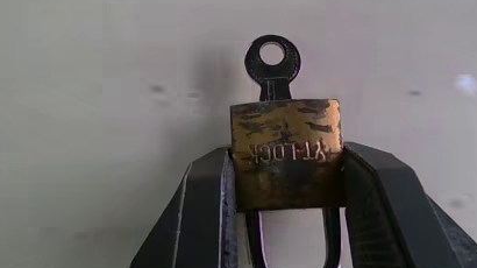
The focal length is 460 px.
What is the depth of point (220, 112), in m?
0.109
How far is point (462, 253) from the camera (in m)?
0.064
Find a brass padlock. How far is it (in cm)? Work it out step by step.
Position in the image: (286, 146)
Opposite edges: (282, 38), (289, 208)
Span in the image = sqrt((289 - 282)^2 + (208 - 38)^2) = 170 px
Actual span: about 3.7 cm
Distance from the camera = focal length * actual span / span in the image = 460 * 3.7 / 170 = 10.0 cm
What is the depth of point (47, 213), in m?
0.097
